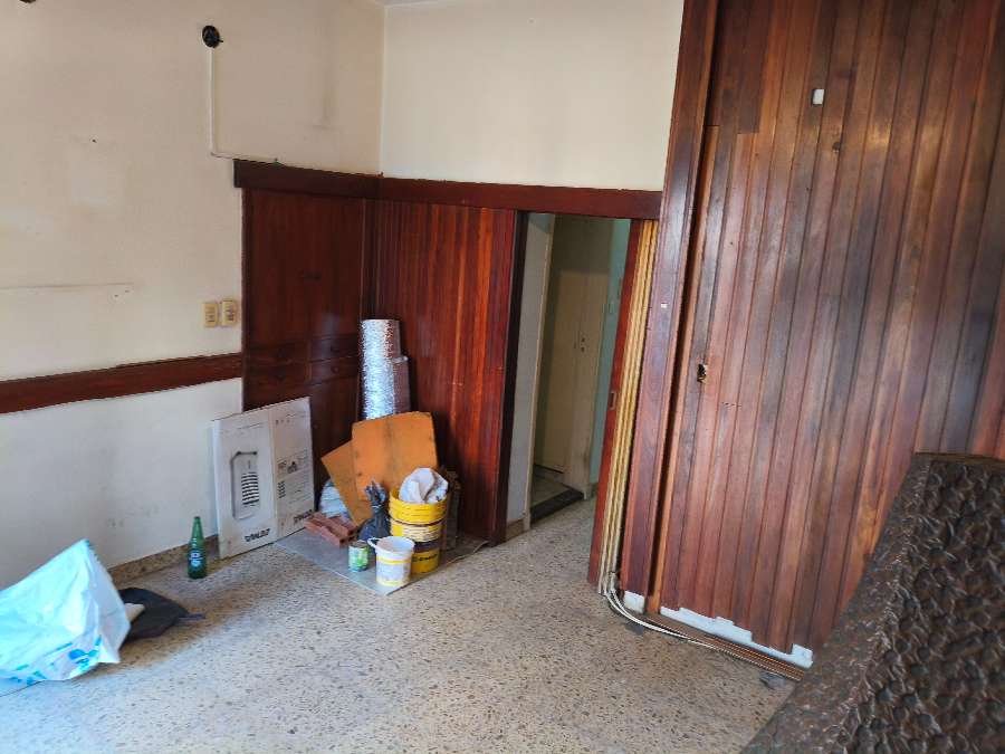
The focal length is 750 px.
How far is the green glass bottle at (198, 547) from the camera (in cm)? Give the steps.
Endpoints: (196, 516), (196, 579)
Physical size ≈ 30.8 cm
Size in pixels = 579 − 516 = 63 px
Distance from the camera = focal length × physical size / size in pixels = 750 × 30.8 / 63 = 366.7 cm
